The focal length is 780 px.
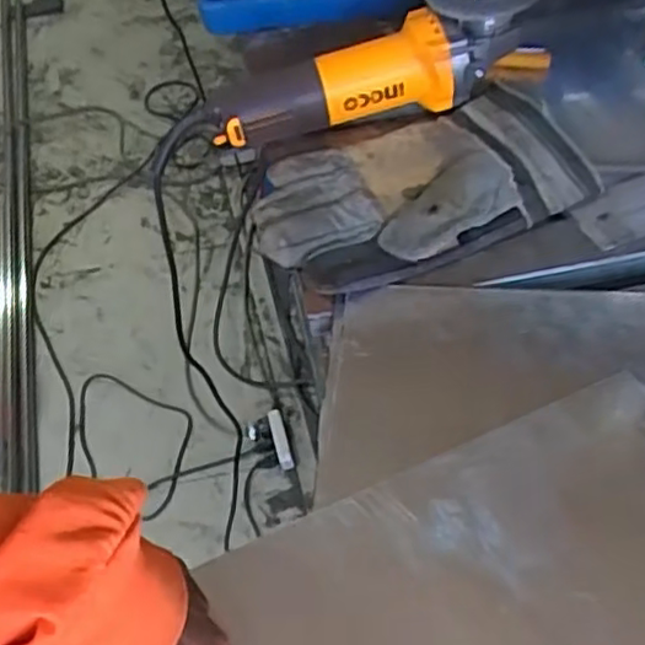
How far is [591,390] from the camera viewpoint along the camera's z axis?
484 mm

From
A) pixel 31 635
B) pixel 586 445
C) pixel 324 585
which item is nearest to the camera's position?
pixel 31 635

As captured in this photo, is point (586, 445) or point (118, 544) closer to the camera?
point (118, 544)

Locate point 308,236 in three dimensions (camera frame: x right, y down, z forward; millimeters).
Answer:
(-10, -63, 567)

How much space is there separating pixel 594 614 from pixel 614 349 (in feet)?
0.575

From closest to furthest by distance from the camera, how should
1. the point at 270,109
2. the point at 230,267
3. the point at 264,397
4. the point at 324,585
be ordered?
the point at 324,585 → the point at 270,109 → the point at 264,397 → the point at 230,267

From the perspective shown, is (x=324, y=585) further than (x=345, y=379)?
No

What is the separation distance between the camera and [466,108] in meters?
0.660

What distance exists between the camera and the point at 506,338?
510 millimetres

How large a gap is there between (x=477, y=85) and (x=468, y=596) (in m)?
0.436

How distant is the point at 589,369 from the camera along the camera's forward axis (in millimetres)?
492

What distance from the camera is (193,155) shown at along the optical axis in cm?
200.7

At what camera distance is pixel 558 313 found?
52.7cm

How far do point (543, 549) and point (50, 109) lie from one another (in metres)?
2.140

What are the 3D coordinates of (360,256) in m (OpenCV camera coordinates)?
(0.027, -0.048, 0.560)

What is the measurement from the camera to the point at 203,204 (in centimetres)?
191.2

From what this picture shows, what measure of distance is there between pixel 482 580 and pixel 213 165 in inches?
67.59

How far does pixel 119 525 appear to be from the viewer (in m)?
0.306

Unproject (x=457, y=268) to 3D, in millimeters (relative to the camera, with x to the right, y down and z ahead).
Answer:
(96, -39, 556)

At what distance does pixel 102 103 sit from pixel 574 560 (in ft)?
7.164

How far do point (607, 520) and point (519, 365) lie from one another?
110 millimetres

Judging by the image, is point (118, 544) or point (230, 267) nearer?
point (118, 544)

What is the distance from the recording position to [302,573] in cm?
41.1
